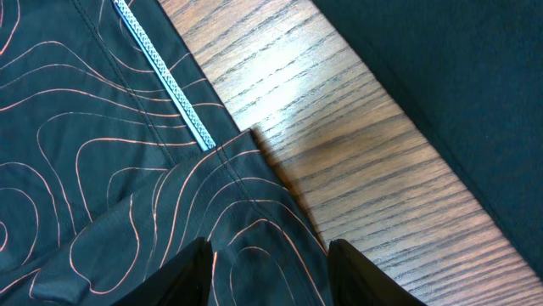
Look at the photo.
Of the left or right border of the picture, which does the cloth at (115, 191) sit nearer to?
(A) left
(B) right
Answer: (A) left
Suppose the cloth at (115, 191) moved straight down the image without any sideways drift. Would it end up in the right half of the frame?
(A) yes
(B) no
Answer: (B) no
